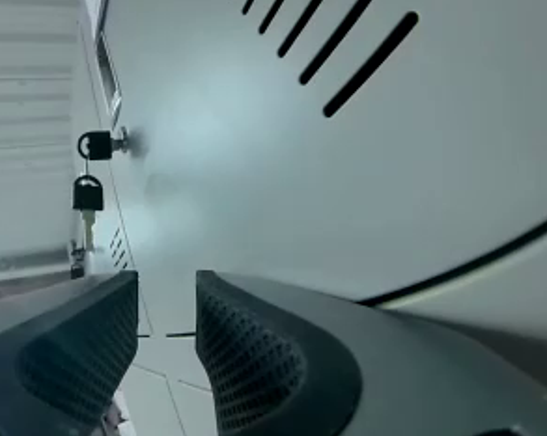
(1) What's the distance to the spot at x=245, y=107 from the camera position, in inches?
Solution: Relative to the camera, the spot at x=245, y=107 sits at a depth of 3.4 in.
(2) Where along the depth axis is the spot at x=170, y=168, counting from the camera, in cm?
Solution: The spot at x=170, y=168 is at a depth of 13.4 cm.
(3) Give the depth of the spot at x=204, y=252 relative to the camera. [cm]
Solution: From where the picture was taken, the spot at x=204, y=252 is about 12.5 cm away.
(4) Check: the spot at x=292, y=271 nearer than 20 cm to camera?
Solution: Yes.
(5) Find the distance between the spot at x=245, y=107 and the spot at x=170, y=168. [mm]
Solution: The segment joining the spot at x=245, y=107 and the spot at x=170, y=168 has a length of 65 mm.
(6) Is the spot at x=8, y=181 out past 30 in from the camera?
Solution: Yes.
